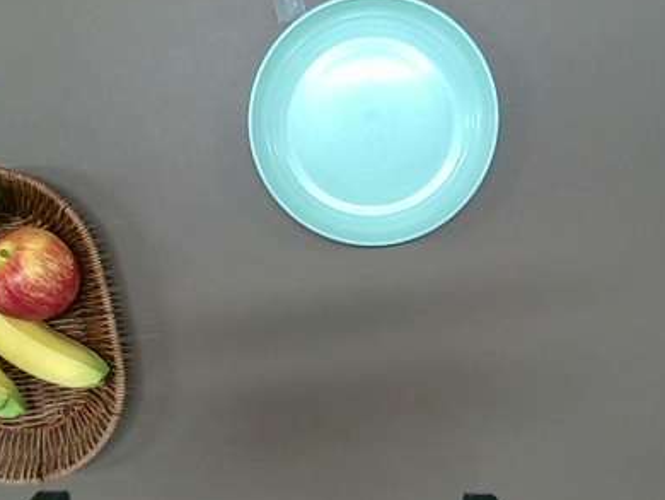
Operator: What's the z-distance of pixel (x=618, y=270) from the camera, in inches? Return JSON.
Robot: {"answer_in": 22.3}
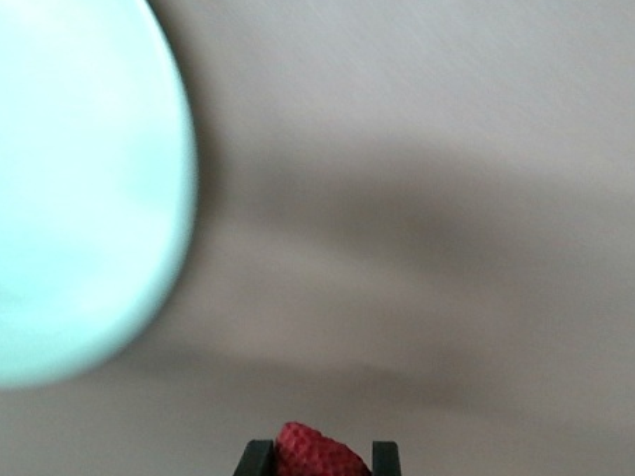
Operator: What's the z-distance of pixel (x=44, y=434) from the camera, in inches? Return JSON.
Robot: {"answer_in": 10.5}
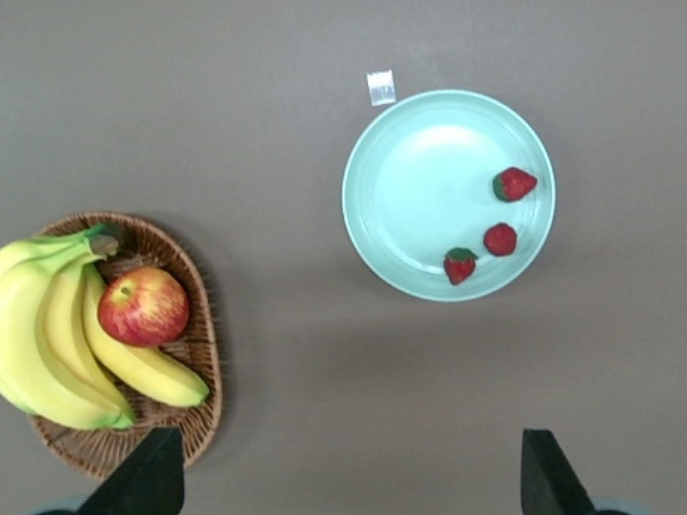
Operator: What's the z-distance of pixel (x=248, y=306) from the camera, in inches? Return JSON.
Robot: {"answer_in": 23.5}
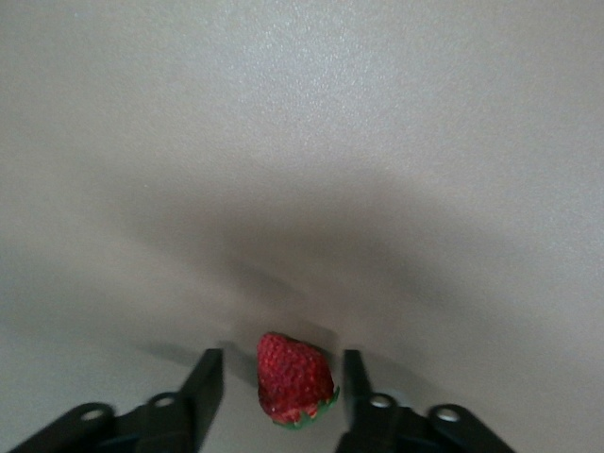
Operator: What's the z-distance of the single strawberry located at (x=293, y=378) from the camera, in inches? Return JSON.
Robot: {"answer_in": 5.6}
